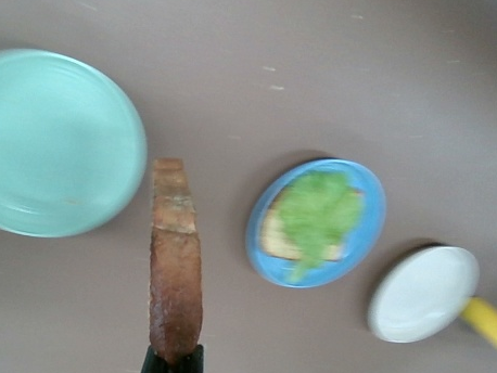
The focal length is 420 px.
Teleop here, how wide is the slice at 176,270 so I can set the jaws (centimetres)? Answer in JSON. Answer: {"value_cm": 1.7}
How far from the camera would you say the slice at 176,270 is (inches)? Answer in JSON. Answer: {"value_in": 5.4}
